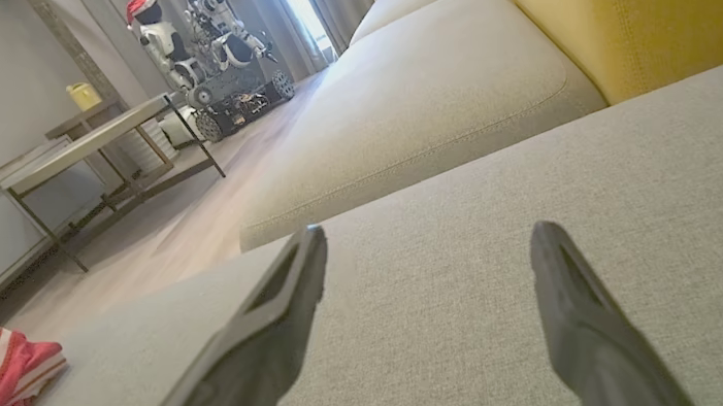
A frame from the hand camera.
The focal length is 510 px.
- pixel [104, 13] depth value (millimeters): 3971
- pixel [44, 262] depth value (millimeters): 2864
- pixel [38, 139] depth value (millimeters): 3178
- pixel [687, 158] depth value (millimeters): 298
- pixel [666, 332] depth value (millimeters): 210
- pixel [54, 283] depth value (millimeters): 2427
